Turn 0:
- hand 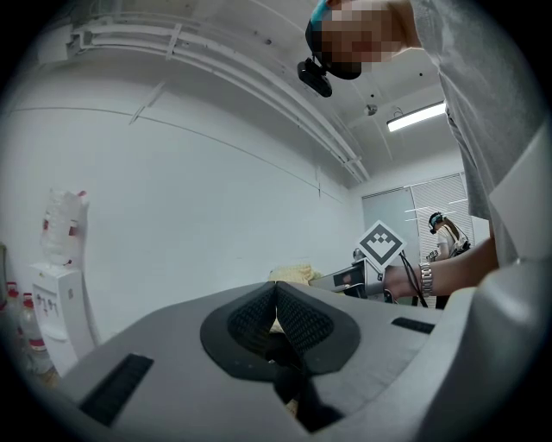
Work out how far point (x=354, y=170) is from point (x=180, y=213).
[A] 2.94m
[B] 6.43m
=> A
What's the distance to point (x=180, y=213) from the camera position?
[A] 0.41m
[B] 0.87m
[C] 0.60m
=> B
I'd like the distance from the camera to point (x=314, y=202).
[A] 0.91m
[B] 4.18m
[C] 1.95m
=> C
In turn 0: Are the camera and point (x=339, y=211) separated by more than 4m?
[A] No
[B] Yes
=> A
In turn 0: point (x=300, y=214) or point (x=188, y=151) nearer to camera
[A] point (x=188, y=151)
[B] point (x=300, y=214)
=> A
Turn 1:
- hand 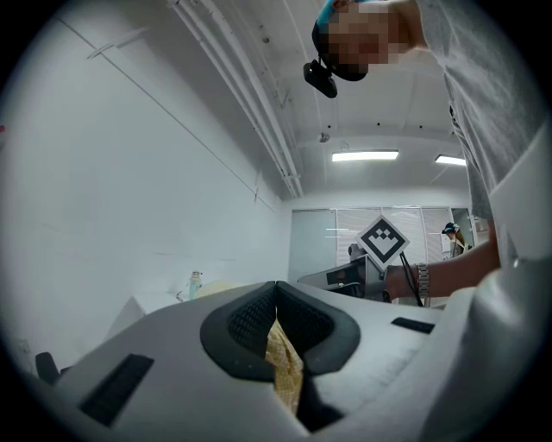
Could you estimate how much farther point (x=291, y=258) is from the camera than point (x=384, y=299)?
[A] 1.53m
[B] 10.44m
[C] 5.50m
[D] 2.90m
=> D
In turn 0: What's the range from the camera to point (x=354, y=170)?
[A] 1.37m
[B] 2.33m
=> B
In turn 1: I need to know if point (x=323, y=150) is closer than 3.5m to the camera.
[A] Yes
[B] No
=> A
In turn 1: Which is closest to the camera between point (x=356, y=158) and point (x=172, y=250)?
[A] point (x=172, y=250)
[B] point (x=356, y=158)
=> A
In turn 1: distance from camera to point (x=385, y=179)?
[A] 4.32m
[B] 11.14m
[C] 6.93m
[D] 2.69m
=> D
